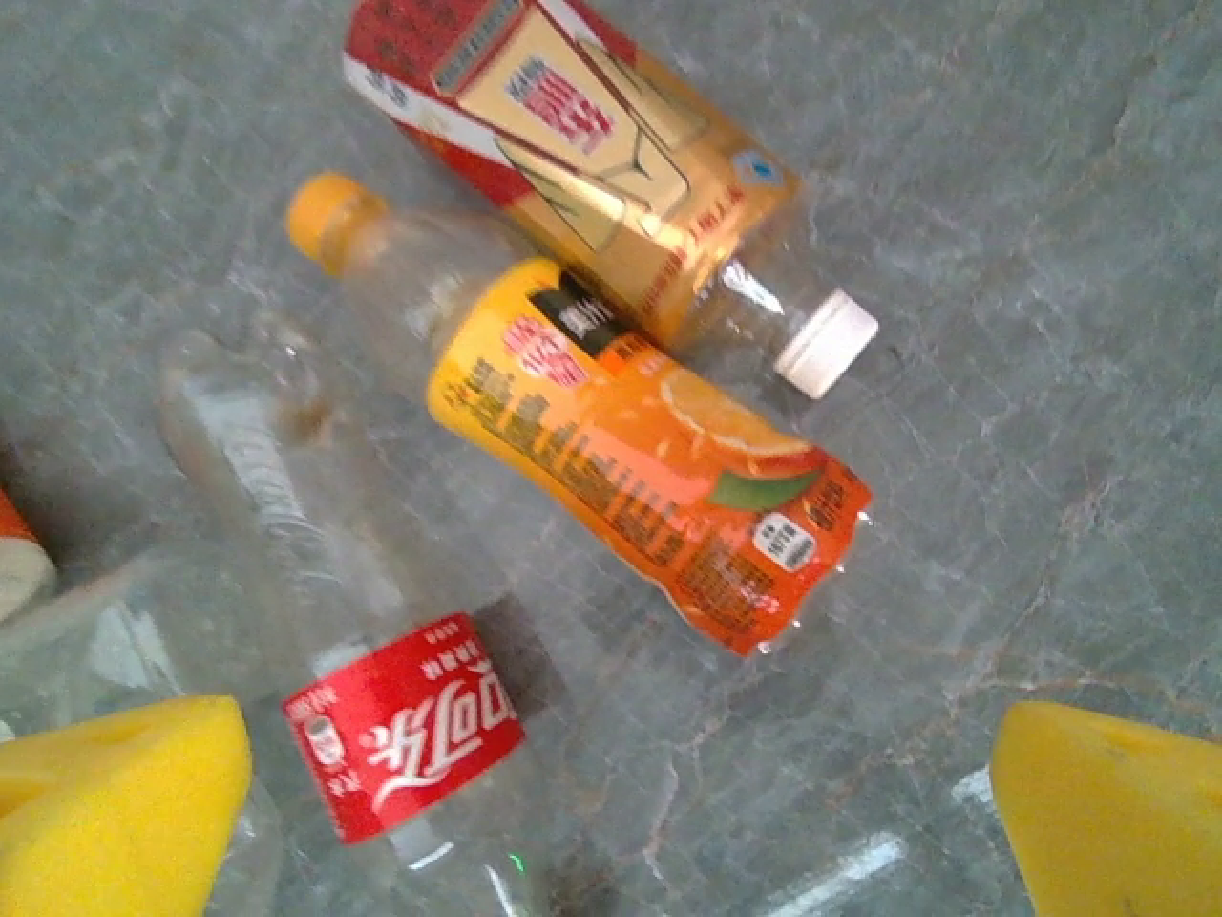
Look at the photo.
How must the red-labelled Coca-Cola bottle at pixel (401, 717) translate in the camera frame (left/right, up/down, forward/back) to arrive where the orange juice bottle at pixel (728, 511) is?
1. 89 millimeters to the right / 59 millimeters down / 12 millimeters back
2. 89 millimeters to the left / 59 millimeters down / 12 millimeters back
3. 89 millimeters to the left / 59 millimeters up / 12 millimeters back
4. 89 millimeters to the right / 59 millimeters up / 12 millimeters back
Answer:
4
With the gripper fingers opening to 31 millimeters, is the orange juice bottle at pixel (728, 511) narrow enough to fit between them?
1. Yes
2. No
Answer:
2
